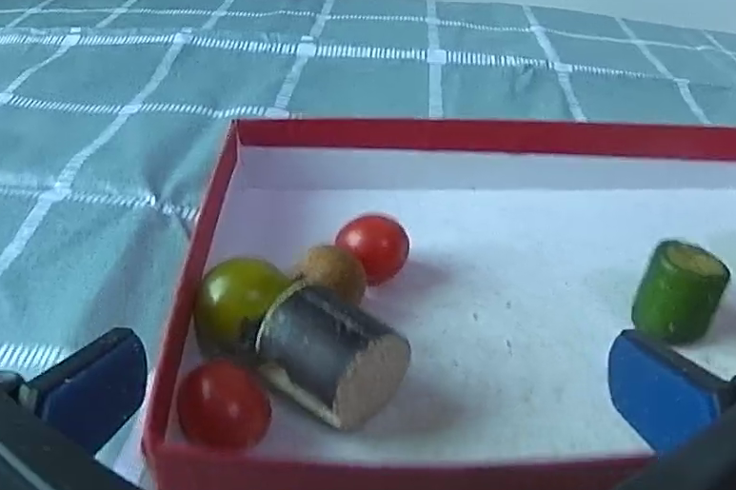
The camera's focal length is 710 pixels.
Suppose a straight sweep across the picture passes the green tomato at (237, 292) and then the red tomato at (369, 236). Does it end on the right or left side?
[A] right
[B] left
[A] right
In image terms, which way, left or right, should the gripper shift to go from the red tomato at (369, 236) over to the green tomato at (237, 292)?
[A] left
[B] right
[A] left
